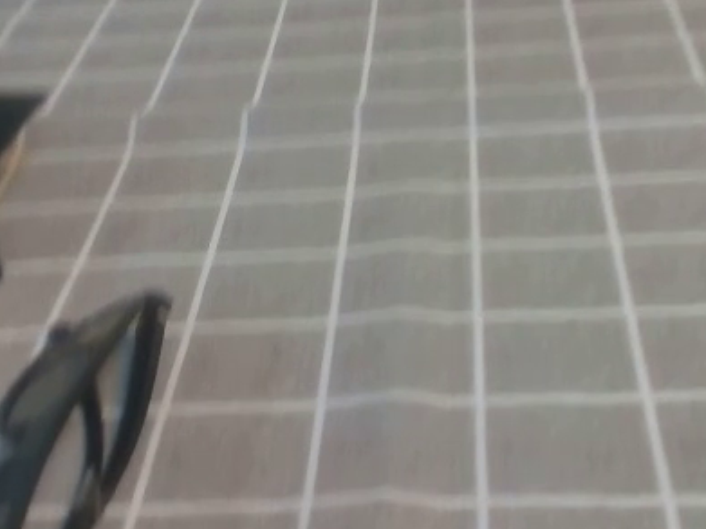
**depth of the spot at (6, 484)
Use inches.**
About 10.9 in from the camera.

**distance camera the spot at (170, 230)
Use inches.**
Roughly 16.3 in from the viewpoint.

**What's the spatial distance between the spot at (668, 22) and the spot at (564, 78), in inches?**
Roughly 3.0 in in a straight line.

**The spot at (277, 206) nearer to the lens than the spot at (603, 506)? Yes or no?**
no

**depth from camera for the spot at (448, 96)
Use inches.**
Roughly 19.0 in from the viewpoint.

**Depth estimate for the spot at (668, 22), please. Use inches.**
The camera is 20.7 in from the spot at (668, 22).

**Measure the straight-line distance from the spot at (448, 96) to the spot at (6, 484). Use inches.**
They're about 10.9 in apart.

